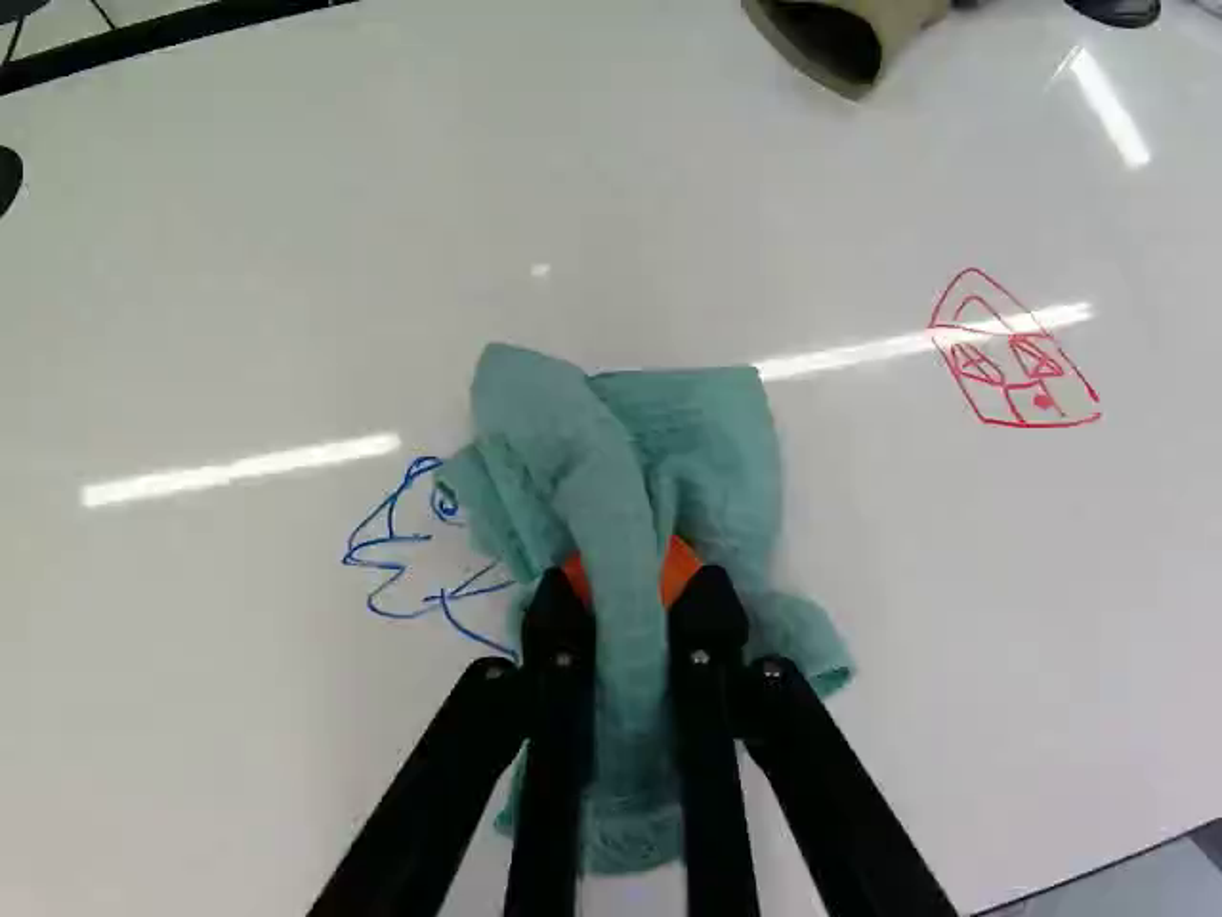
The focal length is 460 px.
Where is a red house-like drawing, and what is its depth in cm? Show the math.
Position in the image: (1016, 369)
Edges: (937, 299), (1066, 427)
Size in the image = √((1066 - 937)² + (427 - 299)²) = 182 px
Real size ≈ 9.4 cm
Distance = focal length · real size / size in the image = 460 · 9.4 / 182 = 23.8 cm
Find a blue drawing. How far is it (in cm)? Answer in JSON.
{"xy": [413, 554], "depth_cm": 21.6}
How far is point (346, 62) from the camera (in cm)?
29.6
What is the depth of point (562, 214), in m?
0.265
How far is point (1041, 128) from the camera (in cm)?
27.9
